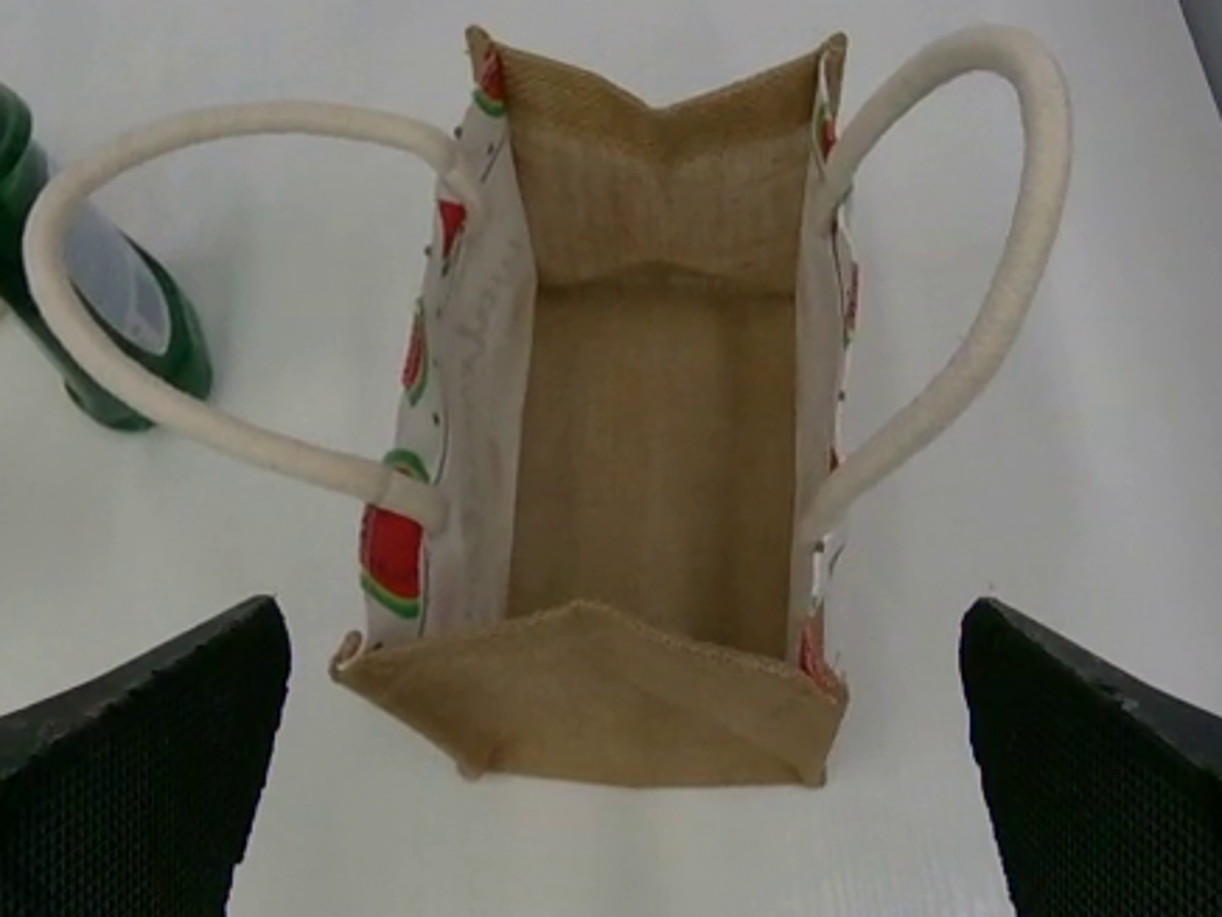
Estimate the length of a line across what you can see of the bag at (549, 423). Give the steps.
True size ≈ 24.8 cm
Edges: (547, 59), (551, 774)
Size in the image = √((551 − 547)² + (774 − 59)²) = 715 px
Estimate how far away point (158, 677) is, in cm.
10.9
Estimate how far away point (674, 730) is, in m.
0.362
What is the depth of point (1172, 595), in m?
0.436
